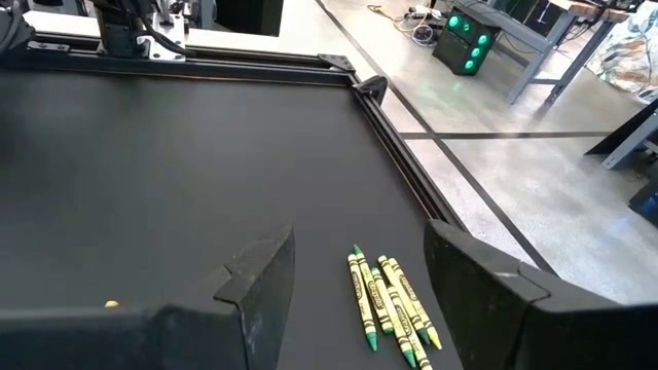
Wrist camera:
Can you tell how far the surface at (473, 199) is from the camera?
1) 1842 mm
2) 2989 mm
1
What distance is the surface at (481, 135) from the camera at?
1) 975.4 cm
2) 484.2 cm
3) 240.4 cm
3
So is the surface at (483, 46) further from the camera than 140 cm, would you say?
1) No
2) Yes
2
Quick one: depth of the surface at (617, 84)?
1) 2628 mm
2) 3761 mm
2
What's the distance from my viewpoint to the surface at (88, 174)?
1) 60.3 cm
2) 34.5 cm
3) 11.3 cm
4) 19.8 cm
2
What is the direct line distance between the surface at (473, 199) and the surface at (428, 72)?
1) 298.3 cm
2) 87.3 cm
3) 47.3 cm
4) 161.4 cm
4
